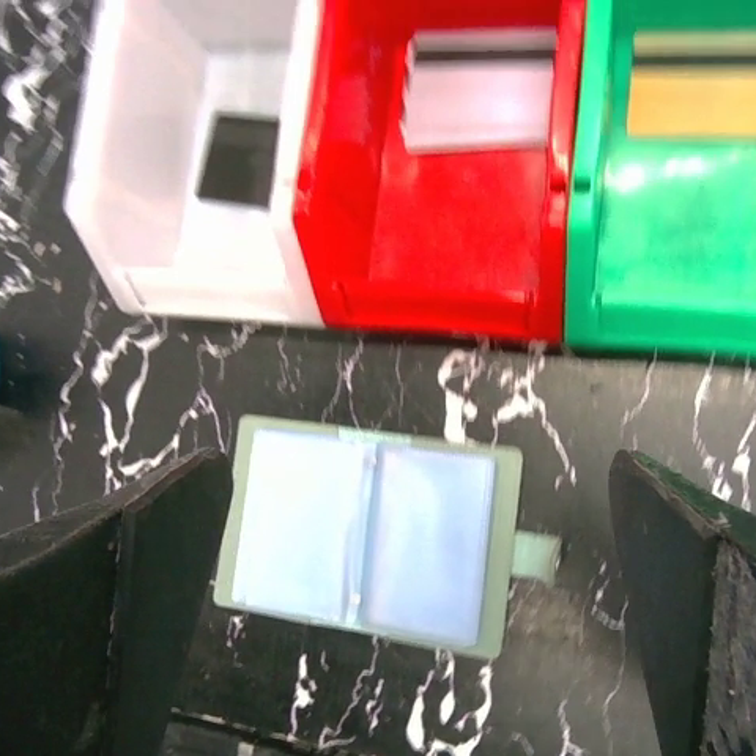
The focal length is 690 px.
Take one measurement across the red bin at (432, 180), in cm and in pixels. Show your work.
Real size ≈ 11.9 cm
Opposite edges: (301, 152), (568, 171)
Size in pixels = √((568 − 301)² + (171 − 152)²) = 268 px
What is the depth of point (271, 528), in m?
0.37
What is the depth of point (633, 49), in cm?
35.3
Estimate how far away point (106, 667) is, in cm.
9.5
